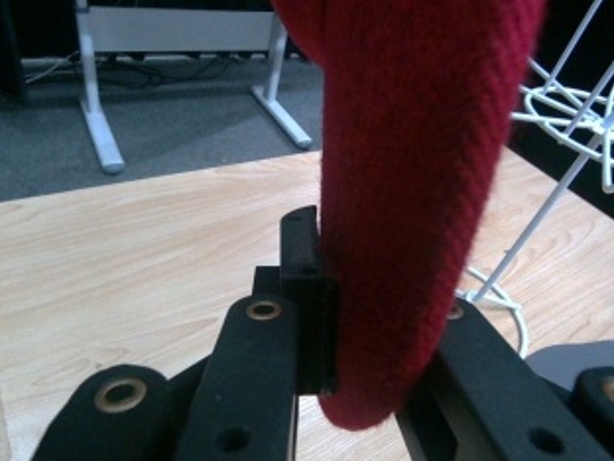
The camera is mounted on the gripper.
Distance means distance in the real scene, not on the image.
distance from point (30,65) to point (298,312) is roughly 2.11 m
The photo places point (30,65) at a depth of 1.70 m.
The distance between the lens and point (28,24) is 1.66 m.
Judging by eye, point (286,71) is 2.28 m from the camera.
